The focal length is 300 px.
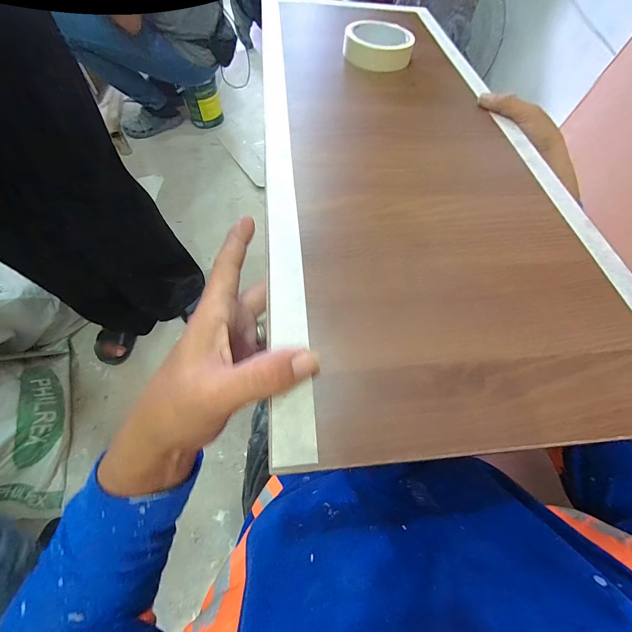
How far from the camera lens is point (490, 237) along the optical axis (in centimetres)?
25.8

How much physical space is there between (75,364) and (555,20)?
5.683ft

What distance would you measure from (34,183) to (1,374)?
49.2 centimetres

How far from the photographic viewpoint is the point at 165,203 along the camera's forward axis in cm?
129.3

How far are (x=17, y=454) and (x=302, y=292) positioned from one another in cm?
99.5

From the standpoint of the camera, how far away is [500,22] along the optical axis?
100.7 cm

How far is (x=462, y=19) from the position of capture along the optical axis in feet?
3.403

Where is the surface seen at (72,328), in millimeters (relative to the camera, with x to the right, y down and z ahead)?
(-828, 41, 1020)

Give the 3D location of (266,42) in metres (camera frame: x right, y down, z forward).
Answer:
(-0.068, -0.380, 0.416)

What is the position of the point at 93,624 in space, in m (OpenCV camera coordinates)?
(-0.162, 0.224, 0.218)

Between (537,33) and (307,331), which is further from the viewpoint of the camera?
(537,33)

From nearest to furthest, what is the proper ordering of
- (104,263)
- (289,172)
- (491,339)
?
(491,339) < (289,172) < (104,263)

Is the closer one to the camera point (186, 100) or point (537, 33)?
point (537, 33)

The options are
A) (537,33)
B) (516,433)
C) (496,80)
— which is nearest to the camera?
(516,433)

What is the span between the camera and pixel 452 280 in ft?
0.760

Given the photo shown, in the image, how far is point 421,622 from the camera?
15.9 centimetres

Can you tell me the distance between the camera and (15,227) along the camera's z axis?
24.18 inches

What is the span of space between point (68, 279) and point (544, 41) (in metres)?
1.446

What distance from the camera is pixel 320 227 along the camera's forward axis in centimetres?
25.0

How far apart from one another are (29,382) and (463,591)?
3.417ft

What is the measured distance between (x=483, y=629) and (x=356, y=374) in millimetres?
141

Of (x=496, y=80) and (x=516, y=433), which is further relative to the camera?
(x=496, y=80)

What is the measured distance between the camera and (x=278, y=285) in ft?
0.704
